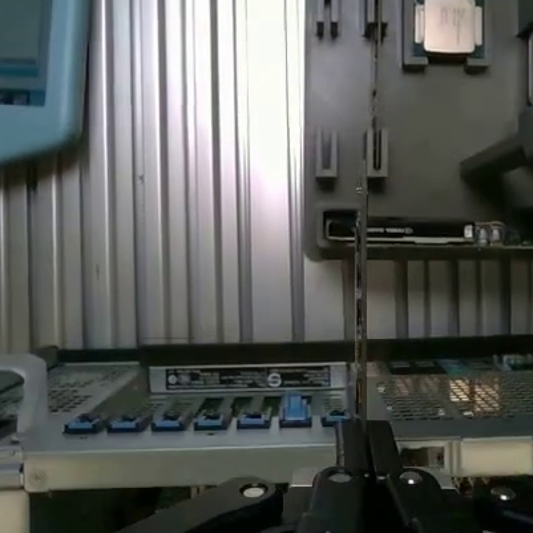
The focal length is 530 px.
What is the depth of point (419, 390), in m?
0.308
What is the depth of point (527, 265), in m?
0.403
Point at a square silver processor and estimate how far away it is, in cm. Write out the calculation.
Pixel: (448, 20)
Edges: (415, 24), (481, 24)
Size in pixels = 481 - 415 = 66 px
Actual size ~ 4.9 cm
Depth = focal length * actual size / size in pixels = 530 * 4.9 / 66 = 39.3 cm
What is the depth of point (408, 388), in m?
0.311
